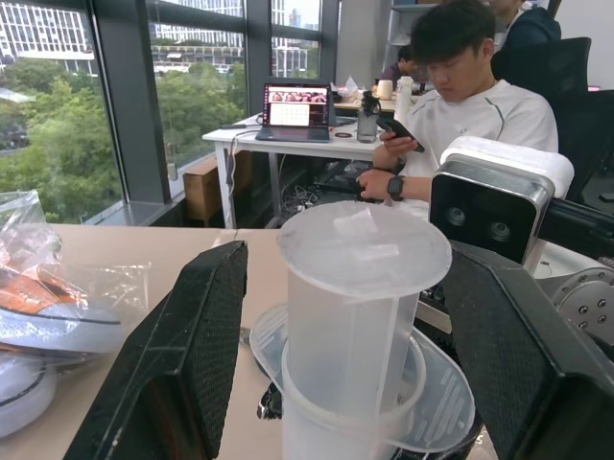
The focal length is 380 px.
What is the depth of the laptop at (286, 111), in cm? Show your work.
Real span ≈ 25.8 cm
Endpoints: (262, 111), (328, 113)
Span in pixels = √((328 - 262)² + (113 - 111)²) = 66 px
Depth = focal length × real span / span in pixels = 380 × 25.8 / 66 = 148.5 cm
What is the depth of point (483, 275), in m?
0.08
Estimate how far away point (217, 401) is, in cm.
7.2
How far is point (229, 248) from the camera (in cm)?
9.5
